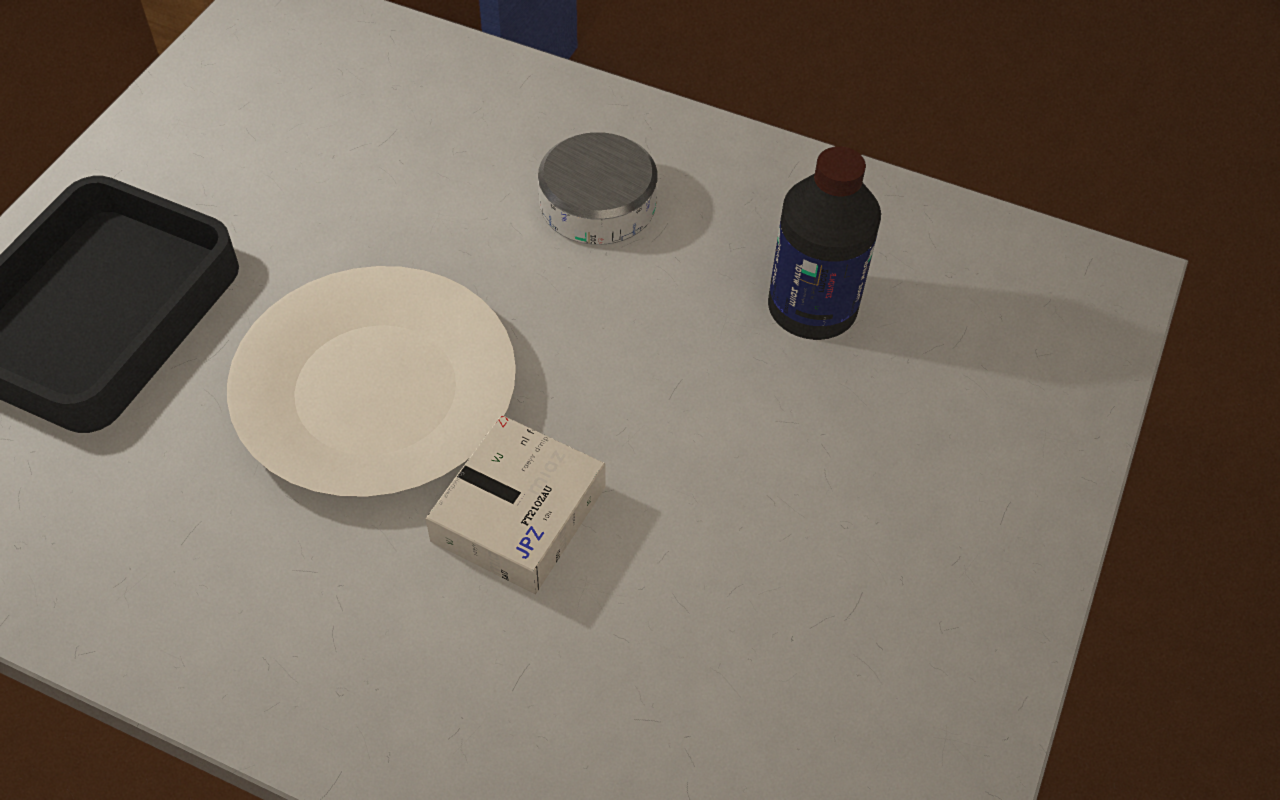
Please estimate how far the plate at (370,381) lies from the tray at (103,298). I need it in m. 0.200 m
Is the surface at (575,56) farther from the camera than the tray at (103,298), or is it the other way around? the surface at (575,56)
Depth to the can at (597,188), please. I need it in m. 0.952 m
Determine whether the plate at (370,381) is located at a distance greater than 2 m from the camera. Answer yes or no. no
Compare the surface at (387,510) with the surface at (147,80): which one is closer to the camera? the surface at (387,510)
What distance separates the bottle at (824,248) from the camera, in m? 0.849 m
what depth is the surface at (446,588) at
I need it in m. 0.808 m
